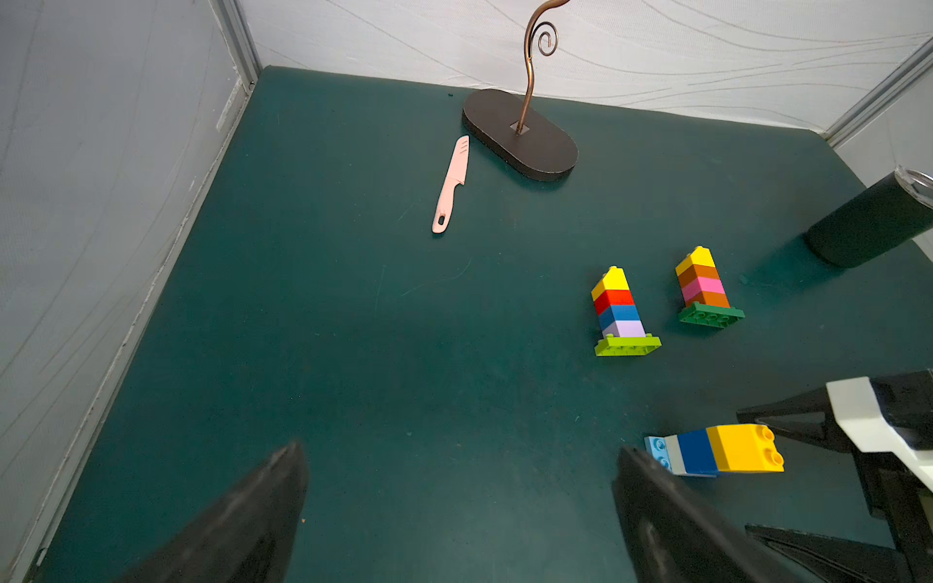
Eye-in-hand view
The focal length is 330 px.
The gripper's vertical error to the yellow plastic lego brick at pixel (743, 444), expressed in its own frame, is 0.139 m down.
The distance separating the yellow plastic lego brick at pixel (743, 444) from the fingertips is 0.292 m.
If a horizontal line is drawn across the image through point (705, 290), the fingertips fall below it.
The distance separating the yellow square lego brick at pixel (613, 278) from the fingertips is 0.360 m.
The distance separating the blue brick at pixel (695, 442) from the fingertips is 0.305 m.
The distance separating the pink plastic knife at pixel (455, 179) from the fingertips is 0.436 m.
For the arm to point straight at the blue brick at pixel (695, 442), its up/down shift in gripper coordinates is 0.167 m down.
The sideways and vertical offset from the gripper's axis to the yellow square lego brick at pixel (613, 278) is 0.187 m right and 0.087 m down.
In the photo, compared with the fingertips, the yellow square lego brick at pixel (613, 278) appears higher.
